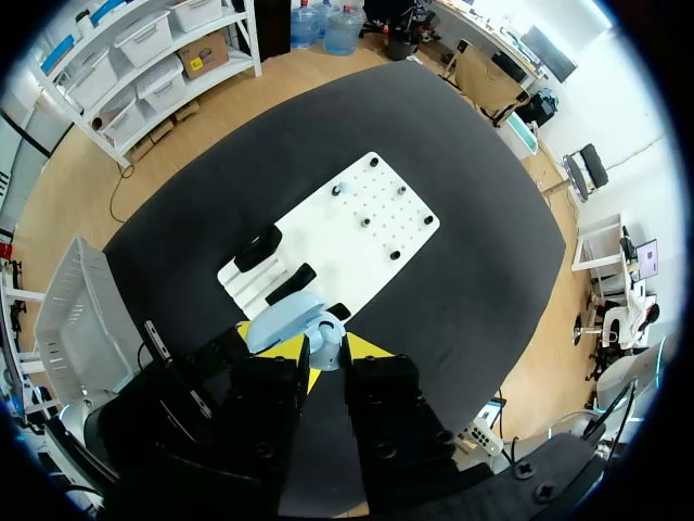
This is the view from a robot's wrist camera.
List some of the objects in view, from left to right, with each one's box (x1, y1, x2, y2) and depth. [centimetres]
- white pegboard: [218, 152, 440, 319], 31.0 cm
- black plastic part: [234, 225, 282, 272], 26.2 cm
- black plastic part: [266, 263, 317, 305], 26.0 cm
- black plastic part: [326, 303, 351, 321], 25.0 cm

